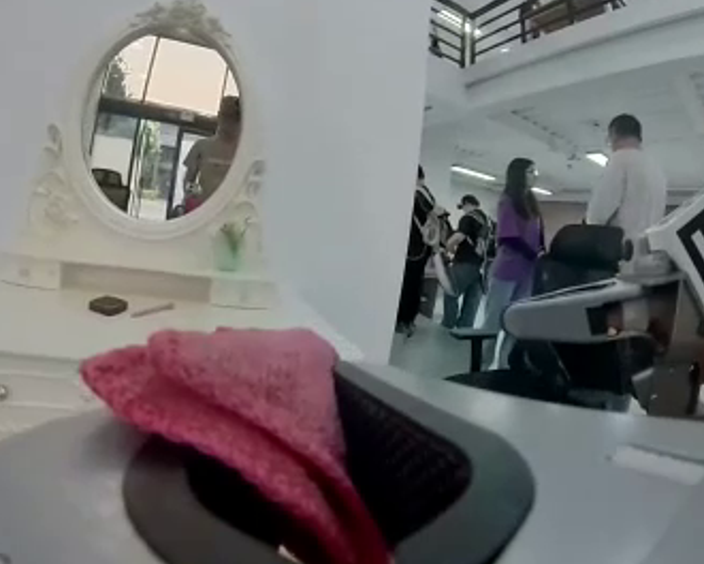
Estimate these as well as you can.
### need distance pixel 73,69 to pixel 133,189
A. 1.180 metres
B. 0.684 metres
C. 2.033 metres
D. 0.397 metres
D

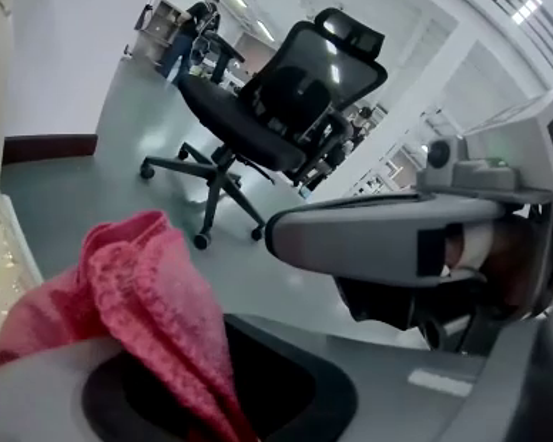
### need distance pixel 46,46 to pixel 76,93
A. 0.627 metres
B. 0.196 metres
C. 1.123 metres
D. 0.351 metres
B

